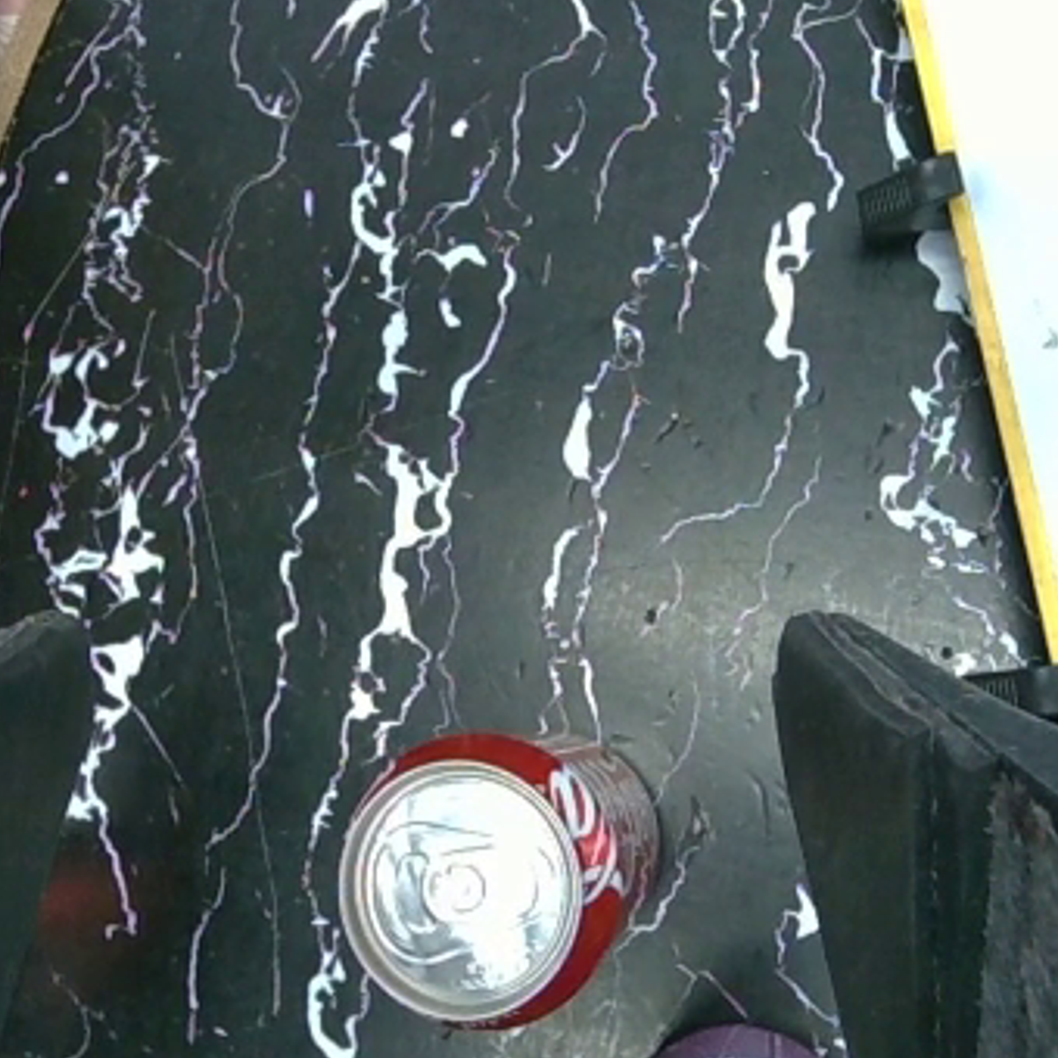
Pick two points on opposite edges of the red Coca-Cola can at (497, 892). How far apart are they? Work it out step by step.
Actual size ≈ 6.1 cm
Edges: (488, 1028), (508, 736)
Apparent size = √((508 - 488)² + (1028 - 736)²) = 293 px
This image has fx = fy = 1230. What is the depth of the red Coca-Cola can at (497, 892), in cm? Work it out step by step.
Distance = focal length × actual size / apparent size = 1230 × 6.1 / 293 = 25.6 cm
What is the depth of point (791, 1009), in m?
0.348
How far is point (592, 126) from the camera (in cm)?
41.6
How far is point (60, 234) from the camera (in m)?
0.457
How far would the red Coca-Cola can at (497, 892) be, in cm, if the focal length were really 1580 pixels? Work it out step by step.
Distance = focal length × actual size / apparent size = 1580 × 6.1 / 293 = 32.9 cm
